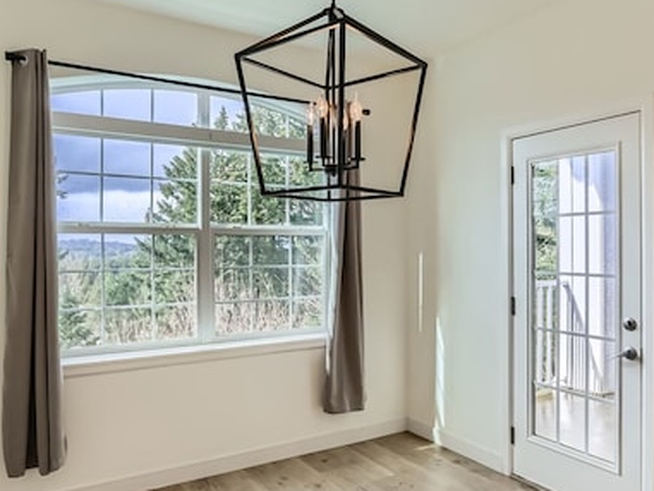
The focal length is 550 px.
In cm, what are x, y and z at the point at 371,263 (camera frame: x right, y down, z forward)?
(35, 14, 414)

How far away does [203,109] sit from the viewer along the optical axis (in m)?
3.73

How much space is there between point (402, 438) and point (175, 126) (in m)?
2.74

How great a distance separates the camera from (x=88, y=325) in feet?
11.1

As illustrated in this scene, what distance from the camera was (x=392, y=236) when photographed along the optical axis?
4244 millimetres

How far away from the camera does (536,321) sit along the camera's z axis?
3.19m

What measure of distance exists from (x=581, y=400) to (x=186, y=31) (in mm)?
3201

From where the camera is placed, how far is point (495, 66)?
3451 mm

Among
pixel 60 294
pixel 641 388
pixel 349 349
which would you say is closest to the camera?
pixel 641 388

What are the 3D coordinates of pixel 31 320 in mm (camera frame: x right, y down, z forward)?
(-1496, 385, 2944)

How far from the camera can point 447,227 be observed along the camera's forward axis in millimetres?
3872

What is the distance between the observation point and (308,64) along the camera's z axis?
3.93 metres

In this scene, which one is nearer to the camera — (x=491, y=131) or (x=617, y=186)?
(x=617, y=186)

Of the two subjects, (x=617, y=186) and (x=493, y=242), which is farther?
(x=493, y=242)

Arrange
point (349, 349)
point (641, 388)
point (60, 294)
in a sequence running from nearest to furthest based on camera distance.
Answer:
point (641, 388)
point (60, 294)
point (349, 349)

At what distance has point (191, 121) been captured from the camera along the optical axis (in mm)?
3696

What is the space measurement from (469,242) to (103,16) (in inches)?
103

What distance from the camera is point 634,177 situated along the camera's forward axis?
8.66ft

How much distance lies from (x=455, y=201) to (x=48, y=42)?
2.61 metres

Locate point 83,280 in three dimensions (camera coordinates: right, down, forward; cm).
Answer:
(-142, 21, 337)

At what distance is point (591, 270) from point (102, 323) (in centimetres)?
283

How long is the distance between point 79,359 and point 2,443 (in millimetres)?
544
